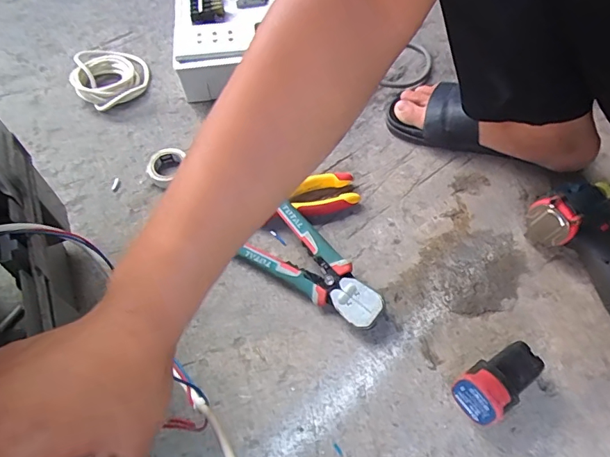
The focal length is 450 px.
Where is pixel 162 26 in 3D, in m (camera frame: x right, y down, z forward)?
(-0.255, -0.362, 0.802)

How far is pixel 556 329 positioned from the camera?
50.2 cm

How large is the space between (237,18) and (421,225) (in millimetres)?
428

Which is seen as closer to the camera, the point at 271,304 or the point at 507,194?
the point at 271,304

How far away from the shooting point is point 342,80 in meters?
0.279

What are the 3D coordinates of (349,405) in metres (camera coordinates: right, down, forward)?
(0.047, 0.184, 0.466)

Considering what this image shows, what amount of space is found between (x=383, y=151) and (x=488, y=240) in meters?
0.188

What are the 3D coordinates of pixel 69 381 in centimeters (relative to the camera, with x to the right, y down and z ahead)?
(-11.3, 7.3, 21.5)

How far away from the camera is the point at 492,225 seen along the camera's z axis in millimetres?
571

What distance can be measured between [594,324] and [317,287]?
1.028ft

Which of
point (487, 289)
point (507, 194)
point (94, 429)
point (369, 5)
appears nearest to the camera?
point (94, 429)

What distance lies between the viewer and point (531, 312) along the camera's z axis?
51.4 centimetres

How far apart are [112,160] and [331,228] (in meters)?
0.331

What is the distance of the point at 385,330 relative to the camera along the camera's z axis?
0.505 m

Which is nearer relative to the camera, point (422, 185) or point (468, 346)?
point (468, 346)

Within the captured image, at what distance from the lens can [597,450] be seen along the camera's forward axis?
1.439 ft

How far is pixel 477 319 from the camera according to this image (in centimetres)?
50.9

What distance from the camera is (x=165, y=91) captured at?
71.3cm

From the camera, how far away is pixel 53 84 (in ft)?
2.453

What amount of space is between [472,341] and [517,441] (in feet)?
0.339

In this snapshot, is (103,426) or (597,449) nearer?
(103,426)

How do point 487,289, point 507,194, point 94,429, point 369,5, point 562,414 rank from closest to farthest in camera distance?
point 94,429 < point 369,5 < point 562,414 < point 487,289 < point 507,194

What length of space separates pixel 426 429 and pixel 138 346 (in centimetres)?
32.6
